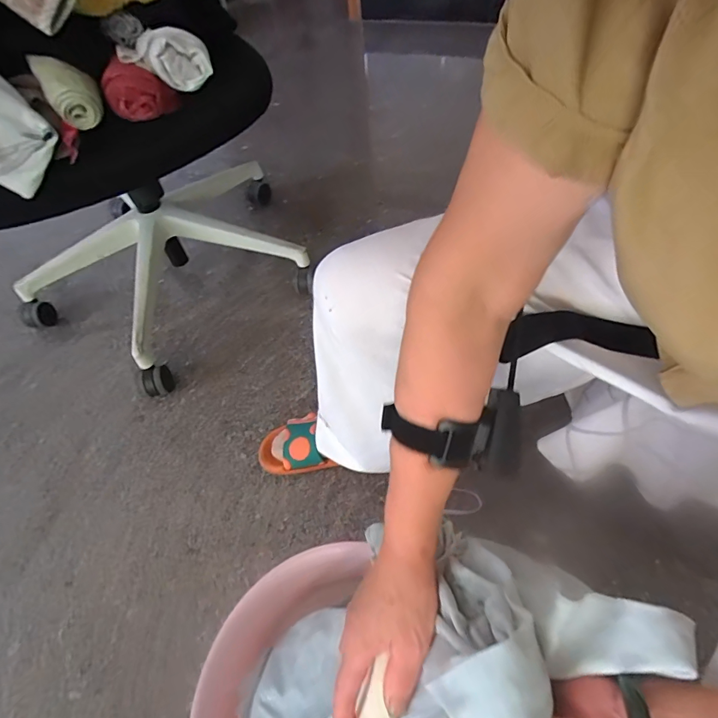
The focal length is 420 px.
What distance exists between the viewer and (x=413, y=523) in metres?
0.297

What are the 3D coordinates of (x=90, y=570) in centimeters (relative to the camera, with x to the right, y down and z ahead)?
(-44.4, 35.0, 68.7)

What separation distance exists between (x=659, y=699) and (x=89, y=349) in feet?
3.603

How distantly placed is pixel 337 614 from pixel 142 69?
0.729m

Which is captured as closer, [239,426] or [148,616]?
[148,616]

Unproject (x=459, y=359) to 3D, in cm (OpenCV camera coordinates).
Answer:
(6.6, 0.1, 27.6)

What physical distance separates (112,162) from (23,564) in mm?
677

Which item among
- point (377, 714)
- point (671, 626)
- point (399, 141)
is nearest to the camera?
point (671, 626)

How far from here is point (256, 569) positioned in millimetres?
660

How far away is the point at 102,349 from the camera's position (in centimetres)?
96.0

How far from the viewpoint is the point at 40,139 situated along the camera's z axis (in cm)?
51.1

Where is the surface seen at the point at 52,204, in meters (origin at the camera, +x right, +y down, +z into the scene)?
(-0.433, -0.218, 0.586)

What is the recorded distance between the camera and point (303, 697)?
1.483ft

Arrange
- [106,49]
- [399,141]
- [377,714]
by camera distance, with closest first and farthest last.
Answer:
1. [377,714]
2. [106,49]
3. [399,141]

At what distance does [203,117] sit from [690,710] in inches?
31.44

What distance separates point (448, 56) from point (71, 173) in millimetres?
2171

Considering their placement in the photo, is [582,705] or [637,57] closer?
[637,57]

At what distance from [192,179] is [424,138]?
77.1cm

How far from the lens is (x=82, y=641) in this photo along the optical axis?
0.628m

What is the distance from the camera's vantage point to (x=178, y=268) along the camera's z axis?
43.14 inches

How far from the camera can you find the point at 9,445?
0.844m

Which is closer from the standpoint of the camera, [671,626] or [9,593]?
[671,626]

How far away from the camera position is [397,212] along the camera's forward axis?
1226 mm
